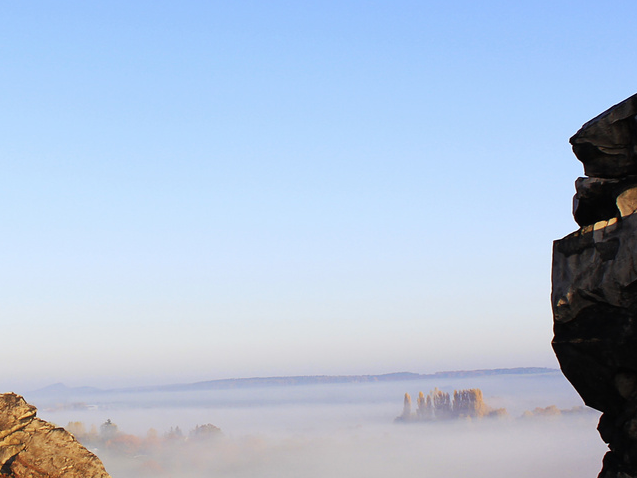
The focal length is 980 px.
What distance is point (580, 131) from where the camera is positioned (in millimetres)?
27590

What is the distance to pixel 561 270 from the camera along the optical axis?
27021 millimetres

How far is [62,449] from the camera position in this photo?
4136 centimetres

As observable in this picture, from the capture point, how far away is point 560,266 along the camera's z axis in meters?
27.1

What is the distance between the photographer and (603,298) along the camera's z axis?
2567 centimetres

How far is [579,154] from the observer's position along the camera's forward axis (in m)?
27.7

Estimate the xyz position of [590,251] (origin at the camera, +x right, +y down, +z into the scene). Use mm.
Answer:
(6572, 212, 26184)

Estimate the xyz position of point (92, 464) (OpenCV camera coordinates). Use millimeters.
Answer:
(-9585, 9466, 41342)

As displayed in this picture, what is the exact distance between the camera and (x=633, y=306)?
2497 cm

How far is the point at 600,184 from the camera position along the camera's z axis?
27.1m

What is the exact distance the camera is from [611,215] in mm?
27043
